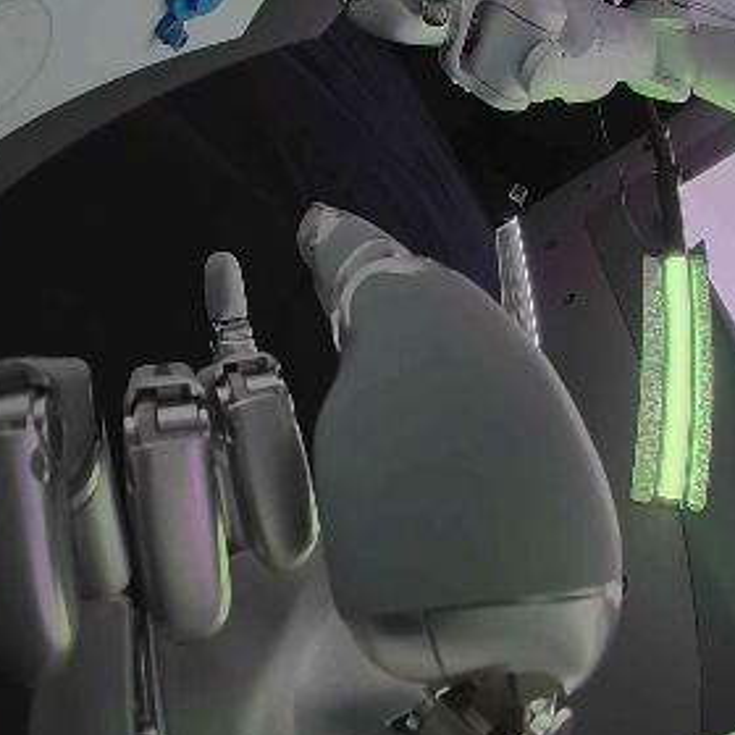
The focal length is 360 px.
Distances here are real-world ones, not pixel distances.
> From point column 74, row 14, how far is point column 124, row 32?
Around 0.060 m, point to point.
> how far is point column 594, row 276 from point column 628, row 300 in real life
Roughly 0.262 m in a straight line.
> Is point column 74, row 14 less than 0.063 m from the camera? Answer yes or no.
no
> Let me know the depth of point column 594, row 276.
1.829 m, roughly.
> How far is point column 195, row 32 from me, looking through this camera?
Estimated at 0.248 m.
